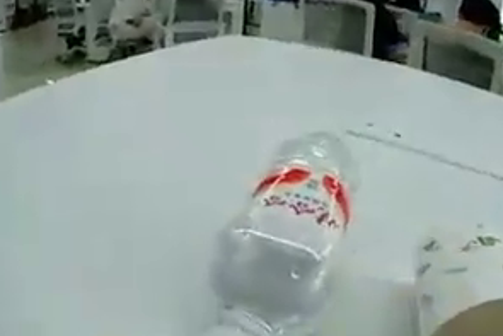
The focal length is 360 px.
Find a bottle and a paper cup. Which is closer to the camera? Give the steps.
Bottle: pixel (275, 248), depth ≈ 13.6 cm
Paper cup: pixel (488, 316), depth ≈ 9.0 cm
Comparison: 9.0 < 13.6
Closer to the camera: paper cup
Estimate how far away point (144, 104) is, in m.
0.42
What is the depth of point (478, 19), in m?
1.25
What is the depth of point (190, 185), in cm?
26.7
